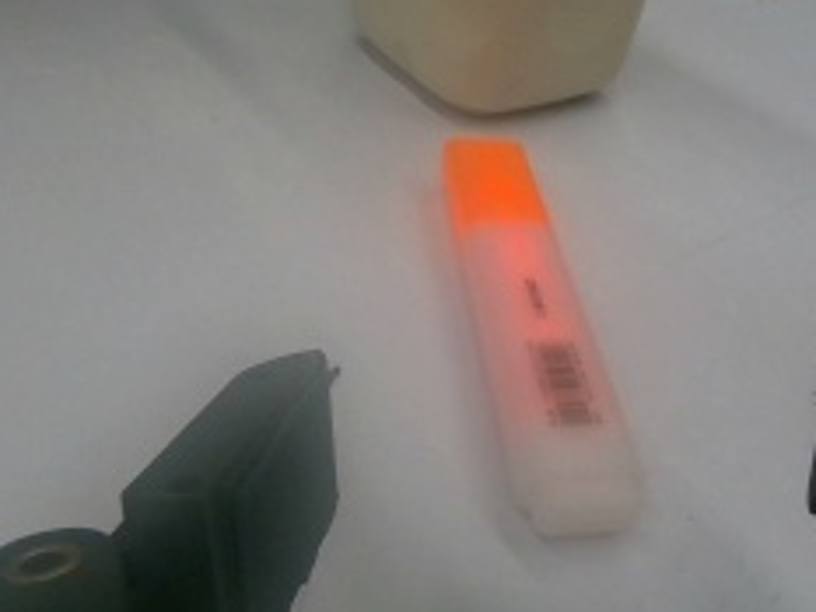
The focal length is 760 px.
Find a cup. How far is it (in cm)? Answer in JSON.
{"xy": [502, 26], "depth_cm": 22.3}
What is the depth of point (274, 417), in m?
0.081
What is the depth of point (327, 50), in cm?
26.5
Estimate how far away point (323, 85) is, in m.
0.248
